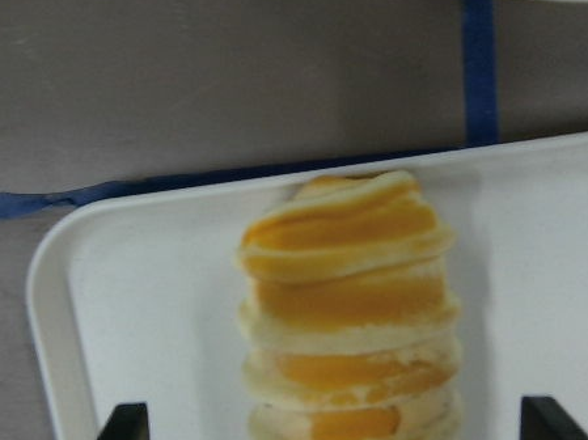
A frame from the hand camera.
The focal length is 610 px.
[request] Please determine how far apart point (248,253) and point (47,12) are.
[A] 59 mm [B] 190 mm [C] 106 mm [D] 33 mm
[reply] C
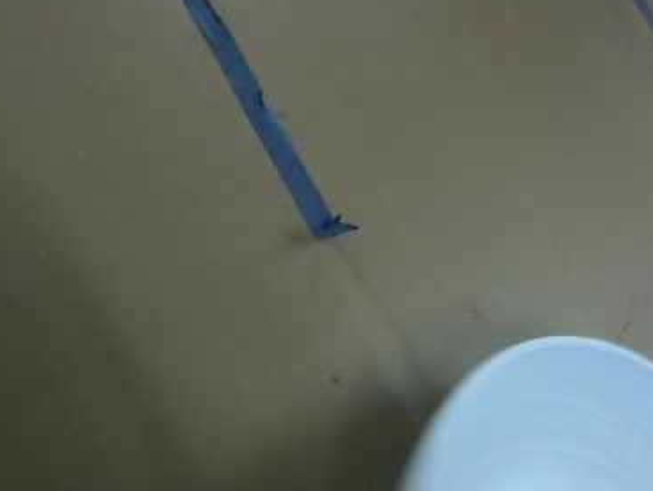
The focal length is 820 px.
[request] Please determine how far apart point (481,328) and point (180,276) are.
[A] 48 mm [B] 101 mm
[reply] B
